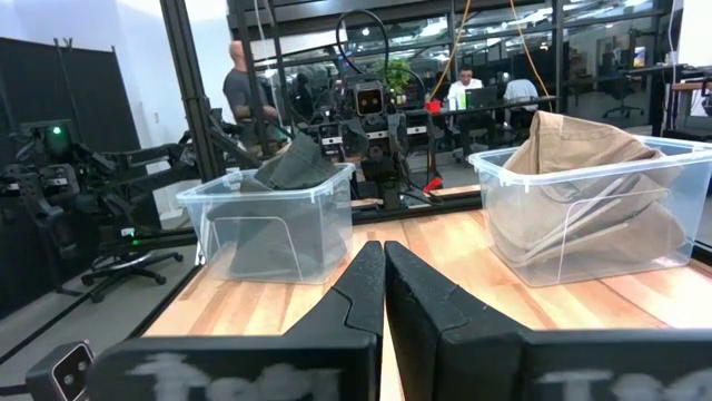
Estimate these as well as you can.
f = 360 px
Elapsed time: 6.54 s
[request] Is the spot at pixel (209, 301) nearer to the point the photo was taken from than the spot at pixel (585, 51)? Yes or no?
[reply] Yes
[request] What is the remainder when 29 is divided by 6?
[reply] The remainder is 5.
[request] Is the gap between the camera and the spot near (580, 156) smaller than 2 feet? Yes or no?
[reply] Yes
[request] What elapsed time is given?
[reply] The elapsed time given is 6.54 s.
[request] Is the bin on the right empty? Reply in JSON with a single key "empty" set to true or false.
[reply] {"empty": false}
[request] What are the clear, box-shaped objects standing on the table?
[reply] They are clear plastic storage bins.
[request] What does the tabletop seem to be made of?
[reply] The tabletop seems to be made of light-coloured wood.
